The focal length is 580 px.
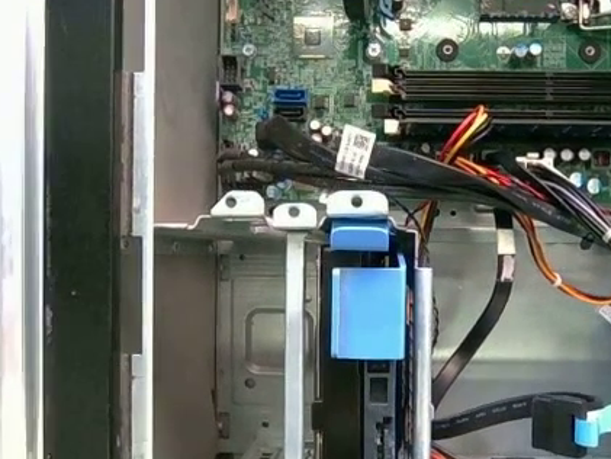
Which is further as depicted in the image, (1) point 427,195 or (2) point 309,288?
(1) point 427,195

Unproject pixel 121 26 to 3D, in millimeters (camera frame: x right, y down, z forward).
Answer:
(-49, -54, 160)

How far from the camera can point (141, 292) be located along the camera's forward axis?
159 millimetres

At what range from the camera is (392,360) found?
165mm

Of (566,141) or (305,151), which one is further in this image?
(566,141)

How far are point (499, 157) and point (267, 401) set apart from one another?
0.178 metres

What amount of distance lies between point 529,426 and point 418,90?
19.3cm

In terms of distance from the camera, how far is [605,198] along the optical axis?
291 mm

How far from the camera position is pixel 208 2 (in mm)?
300

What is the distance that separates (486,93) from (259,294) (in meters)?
0.161

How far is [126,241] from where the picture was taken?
15.9cm

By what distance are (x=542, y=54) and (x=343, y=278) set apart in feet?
0.672

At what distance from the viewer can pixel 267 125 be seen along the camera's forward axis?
26.2cm

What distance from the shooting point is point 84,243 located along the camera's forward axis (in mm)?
155

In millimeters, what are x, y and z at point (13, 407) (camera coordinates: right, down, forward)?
(-167, 102, 338)

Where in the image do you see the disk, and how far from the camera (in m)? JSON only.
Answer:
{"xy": [367, 307], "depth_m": 0.162}

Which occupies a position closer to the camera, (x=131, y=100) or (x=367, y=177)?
(x=131, y=100)

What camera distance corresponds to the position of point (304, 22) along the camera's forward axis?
1.022ft
